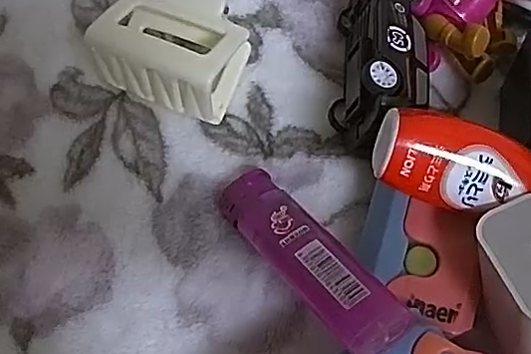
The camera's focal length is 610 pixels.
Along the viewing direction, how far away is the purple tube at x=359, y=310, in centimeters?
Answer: 15.6 cm.
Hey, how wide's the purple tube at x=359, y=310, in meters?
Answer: 0.019 m.
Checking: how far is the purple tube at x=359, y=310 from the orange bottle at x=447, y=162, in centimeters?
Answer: 5.0 cm.
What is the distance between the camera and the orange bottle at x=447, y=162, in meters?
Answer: 0.165 m.
